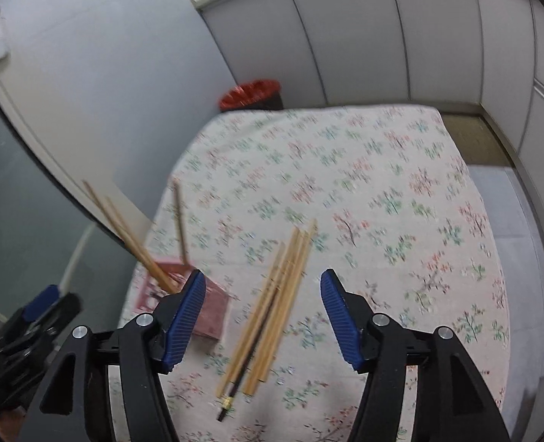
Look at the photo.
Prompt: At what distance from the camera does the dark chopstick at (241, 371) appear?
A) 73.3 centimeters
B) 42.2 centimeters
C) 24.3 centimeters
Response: C

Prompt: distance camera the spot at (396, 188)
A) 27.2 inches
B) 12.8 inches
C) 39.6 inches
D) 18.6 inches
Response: B

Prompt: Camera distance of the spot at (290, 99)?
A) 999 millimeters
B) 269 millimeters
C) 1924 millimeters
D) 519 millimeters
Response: A

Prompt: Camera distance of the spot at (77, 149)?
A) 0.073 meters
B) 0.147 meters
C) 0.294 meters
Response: C

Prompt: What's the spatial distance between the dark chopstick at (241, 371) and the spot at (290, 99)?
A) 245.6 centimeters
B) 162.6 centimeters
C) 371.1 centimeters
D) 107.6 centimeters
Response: D

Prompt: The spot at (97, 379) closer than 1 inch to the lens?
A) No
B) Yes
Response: A

